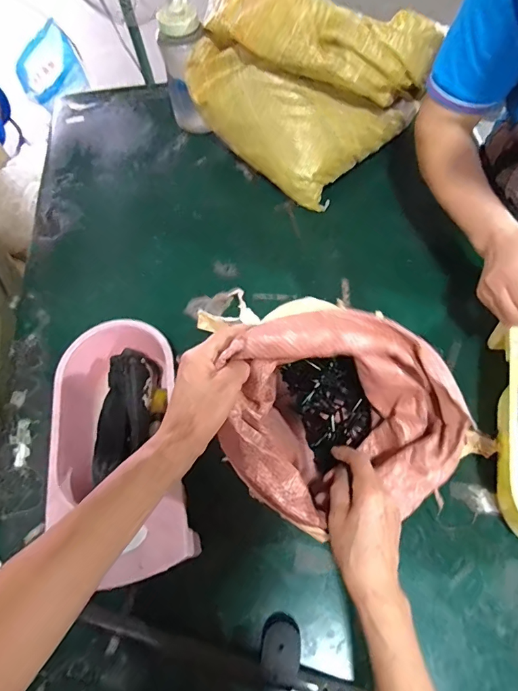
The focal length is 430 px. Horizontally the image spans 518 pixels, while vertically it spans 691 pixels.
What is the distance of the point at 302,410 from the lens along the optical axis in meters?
0.591

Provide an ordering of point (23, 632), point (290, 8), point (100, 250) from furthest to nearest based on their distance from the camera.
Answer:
point (100, 250) > point (290, 8) > point (23, 632)

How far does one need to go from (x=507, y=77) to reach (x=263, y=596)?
68.6 cm

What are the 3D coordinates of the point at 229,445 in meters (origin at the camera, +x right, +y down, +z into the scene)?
(-0.026, 0.091, 0.399)

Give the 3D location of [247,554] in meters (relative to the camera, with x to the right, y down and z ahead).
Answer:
(-0.013, 0.254, 0.536)

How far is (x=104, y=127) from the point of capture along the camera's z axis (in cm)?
89.9

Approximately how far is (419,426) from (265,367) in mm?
196

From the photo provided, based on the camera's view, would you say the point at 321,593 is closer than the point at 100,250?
Yes

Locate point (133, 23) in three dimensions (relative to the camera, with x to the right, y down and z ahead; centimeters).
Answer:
(-39.6, -102.7, 138.7)

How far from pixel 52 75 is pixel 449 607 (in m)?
2.018

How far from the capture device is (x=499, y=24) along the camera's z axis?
1.530ft

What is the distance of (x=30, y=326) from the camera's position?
27.08 inches

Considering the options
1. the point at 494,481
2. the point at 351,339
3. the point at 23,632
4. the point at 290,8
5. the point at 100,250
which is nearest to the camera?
the point at 23,632

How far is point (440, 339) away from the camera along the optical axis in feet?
2.090

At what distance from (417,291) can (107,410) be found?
49.3 centimetres

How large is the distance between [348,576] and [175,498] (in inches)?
7.66

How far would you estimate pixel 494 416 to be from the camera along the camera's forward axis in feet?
1.836

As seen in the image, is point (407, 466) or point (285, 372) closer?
point (407, 466)

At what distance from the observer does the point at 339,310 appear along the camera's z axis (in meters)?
0.438

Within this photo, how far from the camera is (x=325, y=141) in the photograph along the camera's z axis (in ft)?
2.248

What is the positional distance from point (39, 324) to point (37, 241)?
0.160 metres

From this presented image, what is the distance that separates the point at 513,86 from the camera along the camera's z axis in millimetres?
512
